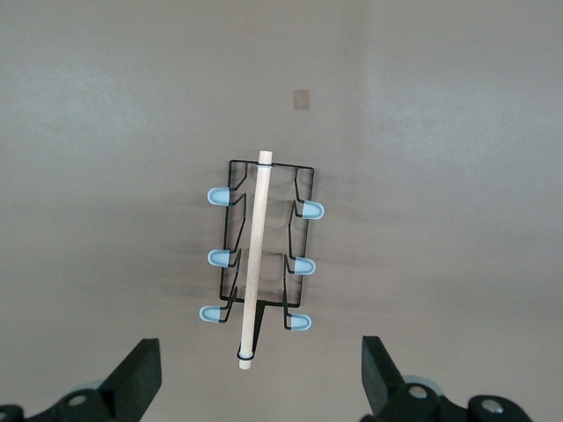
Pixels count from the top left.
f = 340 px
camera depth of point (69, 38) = 0.51 m
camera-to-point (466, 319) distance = 0.56 m
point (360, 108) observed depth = 0.52 m
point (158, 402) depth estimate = 0.60 m
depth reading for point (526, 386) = 0.58 m
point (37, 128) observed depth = 0.53 m
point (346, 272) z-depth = 0.56 m
